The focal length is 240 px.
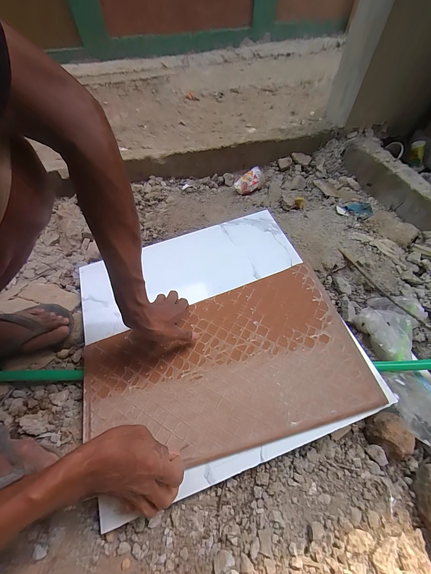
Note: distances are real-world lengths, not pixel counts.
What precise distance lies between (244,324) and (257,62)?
208.3 centimetres

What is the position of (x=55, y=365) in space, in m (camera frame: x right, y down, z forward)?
(-0.327, 0.160, 0.499)

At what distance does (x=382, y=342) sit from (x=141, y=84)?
216.8 centimetres

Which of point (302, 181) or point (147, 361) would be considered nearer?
point (147, 361)

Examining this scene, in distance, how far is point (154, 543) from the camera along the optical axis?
355 millimetres

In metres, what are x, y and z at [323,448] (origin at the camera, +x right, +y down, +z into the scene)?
(0.193, 0.288, 0.436)

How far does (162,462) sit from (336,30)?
2.692 metres

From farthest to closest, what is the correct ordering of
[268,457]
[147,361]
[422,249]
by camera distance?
[422,249], [147,361], [268,457]

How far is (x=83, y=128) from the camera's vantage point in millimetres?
241

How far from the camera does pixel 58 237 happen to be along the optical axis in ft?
2.353

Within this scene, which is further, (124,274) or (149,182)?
(149,182)

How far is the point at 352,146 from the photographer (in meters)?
0.838

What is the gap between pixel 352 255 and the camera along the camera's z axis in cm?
64.6

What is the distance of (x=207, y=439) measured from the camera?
38.7 centimetres

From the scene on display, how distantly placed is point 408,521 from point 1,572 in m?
0.619

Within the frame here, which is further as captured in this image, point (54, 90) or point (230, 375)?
point (230, 375)

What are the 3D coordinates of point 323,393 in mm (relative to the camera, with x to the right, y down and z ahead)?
(180, 178, 408)

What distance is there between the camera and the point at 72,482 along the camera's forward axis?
0.275 metres

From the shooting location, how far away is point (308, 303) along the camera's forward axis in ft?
1.624

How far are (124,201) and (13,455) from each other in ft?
1.391

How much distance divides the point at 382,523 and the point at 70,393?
570 millimetres

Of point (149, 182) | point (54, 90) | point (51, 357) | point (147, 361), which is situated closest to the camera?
point (54, 90)

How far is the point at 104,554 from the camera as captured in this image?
35.3cm
